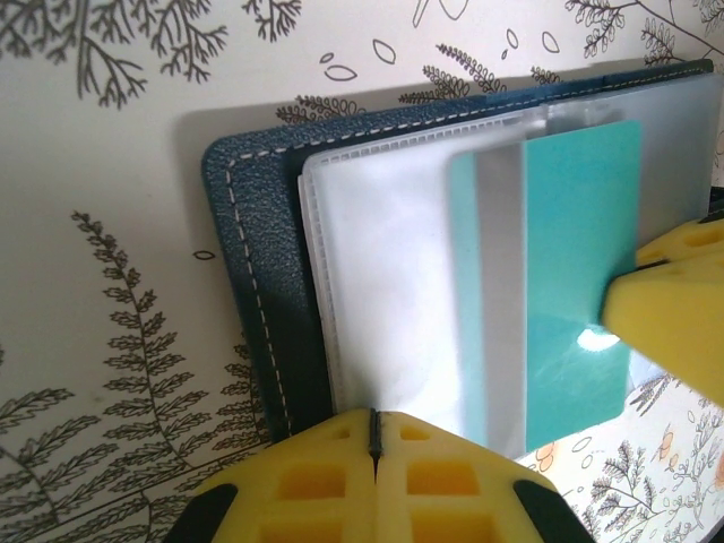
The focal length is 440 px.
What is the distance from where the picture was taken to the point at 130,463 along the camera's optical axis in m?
0.074

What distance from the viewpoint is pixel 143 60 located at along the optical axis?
6.2 cm

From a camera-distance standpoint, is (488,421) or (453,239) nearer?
(453,239)

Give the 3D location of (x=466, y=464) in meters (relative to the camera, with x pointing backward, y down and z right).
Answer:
(-0.069, 0.030, 0.016)

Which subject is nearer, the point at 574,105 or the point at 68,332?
the point at 68,332

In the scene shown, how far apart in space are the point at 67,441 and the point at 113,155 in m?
0.045

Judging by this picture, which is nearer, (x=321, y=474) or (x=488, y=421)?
(x=321, y=474)

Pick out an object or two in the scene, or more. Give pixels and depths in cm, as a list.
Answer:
- card holder (255, 259): 7.5 cm

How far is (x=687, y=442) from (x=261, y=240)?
245 mm

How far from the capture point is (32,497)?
67 millimetres

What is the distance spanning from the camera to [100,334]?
6.7cm

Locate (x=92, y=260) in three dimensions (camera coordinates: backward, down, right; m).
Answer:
(-0.064, -0.002, -0.040)

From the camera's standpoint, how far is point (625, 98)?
11.0cm

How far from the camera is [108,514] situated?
0.074 meters

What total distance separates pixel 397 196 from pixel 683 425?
0.696 feet

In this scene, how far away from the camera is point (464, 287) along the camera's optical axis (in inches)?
3.78

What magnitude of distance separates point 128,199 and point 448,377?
7.4 cm

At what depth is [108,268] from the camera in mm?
65
